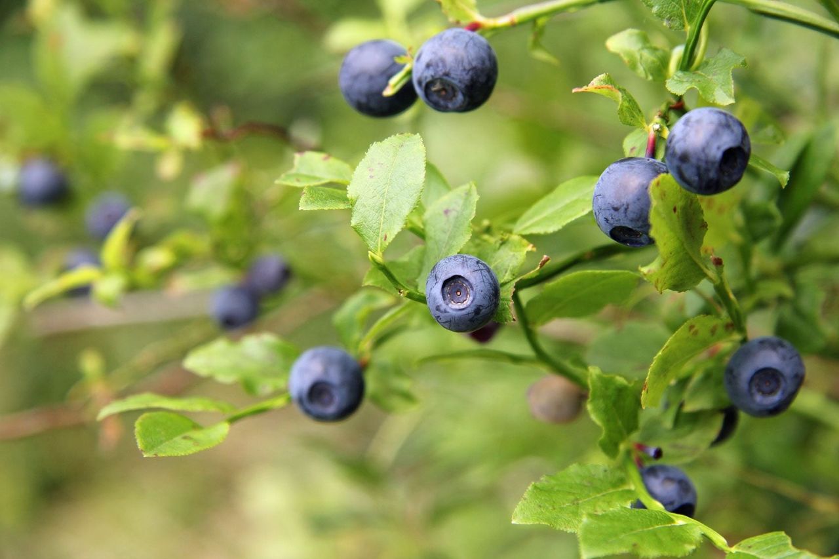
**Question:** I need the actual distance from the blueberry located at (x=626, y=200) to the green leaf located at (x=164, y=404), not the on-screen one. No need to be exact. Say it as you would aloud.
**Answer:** Five centimetres.

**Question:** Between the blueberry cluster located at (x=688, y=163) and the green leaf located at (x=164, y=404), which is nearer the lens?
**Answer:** The blueberry cluster.

